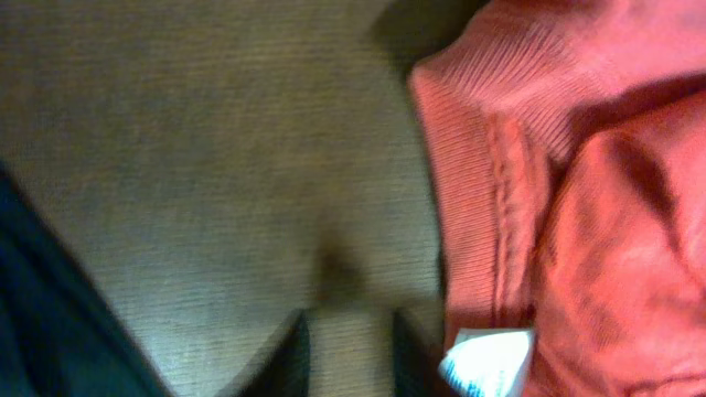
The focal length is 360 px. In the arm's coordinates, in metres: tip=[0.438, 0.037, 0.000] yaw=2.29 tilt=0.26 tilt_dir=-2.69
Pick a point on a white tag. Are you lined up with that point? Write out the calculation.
White tag: at (483, 364)
Where the gripper would land: (348, 311)
Offset right in the picture ≈ 0.038 m
Offset up in the picture ≈ -0.012 m
Picture right, in the arm's axes = (cos(yaw), sin(yaw)) = (cos(2.29), sin(2.29)) = (-0.659, 0.752)
Picture up, in the arm's axes = (-sin(yaw), cos(yaw)) = (-0.752, -0.659)
Move = offset right * picture right + offset up * picture up = 0.038 * (-0.659, 0.752) + (-0.012) * (-0.752, -0.659) = (-0.016, 0.036) m
New position = tip + move = (0.438, 0.037) + (-0.016, 0.036) = (0.422, 0.073) m
Length of the move = sqrt((-0.016)^2 + 0.036^2) = 0.039 m
Lined up (within 0.02 m)? 0.039 >= 0.02, so no
